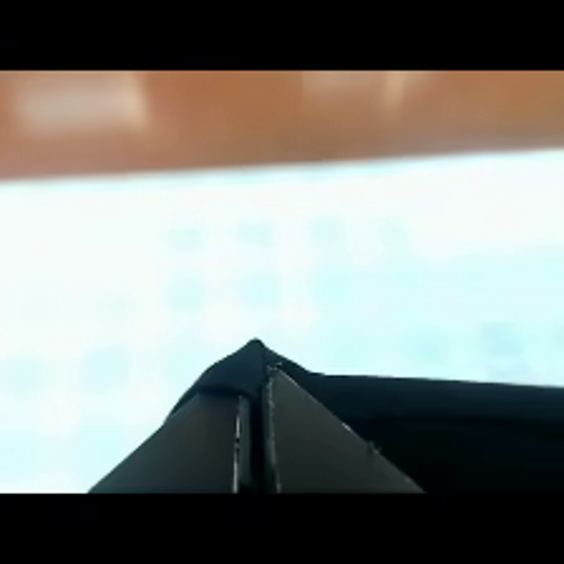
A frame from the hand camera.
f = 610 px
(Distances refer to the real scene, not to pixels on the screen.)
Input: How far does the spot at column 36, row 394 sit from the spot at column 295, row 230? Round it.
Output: 31 cm
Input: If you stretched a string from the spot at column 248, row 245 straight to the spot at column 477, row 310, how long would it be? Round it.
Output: 24 cm
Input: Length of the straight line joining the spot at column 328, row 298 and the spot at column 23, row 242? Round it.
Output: 33 cm
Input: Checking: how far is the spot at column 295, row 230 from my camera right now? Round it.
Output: 65 cm
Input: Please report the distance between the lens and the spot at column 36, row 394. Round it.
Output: 56 cm
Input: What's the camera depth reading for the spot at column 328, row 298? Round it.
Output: 62 cm
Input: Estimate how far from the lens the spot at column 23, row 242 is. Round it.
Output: 64 cm
